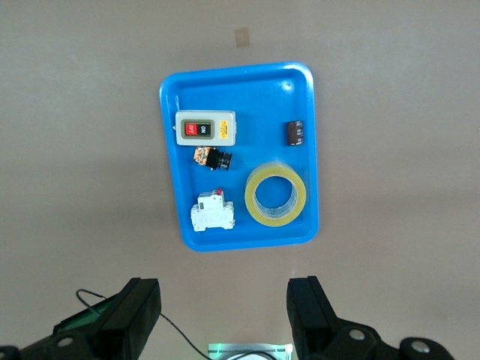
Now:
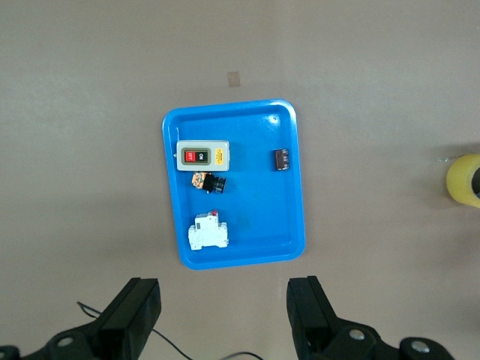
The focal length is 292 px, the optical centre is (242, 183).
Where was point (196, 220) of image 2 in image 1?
[199, 199]
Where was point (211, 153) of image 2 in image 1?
[214, 125]
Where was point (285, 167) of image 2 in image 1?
[299, 142]
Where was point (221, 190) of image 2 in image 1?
[227, 166]
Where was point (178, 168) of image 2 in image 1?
[178, 142]
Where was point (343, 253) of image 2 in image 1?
[362, 236]
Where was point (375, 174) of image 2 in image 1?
[403, 149]
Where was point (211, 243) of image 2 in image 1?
[216, 224]
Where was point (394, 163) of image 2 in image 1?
[428, 137]
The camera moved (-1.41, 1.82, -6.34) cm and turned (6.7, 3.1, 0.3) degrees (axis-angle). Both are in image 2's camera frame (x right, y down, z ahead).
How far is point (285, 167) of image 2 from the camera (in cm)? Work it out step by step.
Match in image 1: (299, 142)
Lens distortion: small
Without the rotation = (299, 142) rotated by (-6.7, -3.1, -0.3) degrees = (282, 176)
Parallax in y = 176 - 167 = 9 px, too small to triangulate
Estimated depth ~ 58.5 cm
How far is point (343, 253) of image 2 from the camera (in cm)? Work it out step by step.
Match in image 1: (362, 236)
Lens distortion: small
Without the rotation = (362, 236) rotated by (-6.7, -3.1, -0.3) degrees = (347, 270)
Parallax in y = 270 - 253 = 17 px
Pixels from centre = 270 - 183 = 87 px
Depth = (focal length * move down - pixels from centre * move ahead) / parallax = (292 * 1.82 - 87 * (-6.34)) / 17 = (531.44 - (-551.58)) / 17 = 1083.02 / 17 = 63.7 cm
